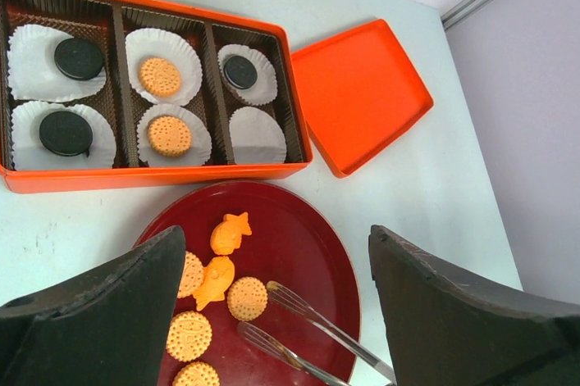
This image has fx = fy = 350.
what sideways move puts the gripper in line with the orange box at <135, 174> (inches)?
left by 5.3
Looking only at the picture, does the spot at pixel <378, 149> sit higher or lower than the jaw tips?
Higher
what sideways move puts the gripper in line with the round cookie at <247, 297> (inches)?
left by 1.4
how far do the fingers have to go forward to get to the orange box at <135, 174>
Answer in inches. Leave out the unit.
5.7
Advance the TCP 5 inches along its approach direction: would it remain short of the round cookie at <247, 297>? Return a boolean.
False
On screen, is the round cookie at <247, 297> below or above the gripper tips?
Below
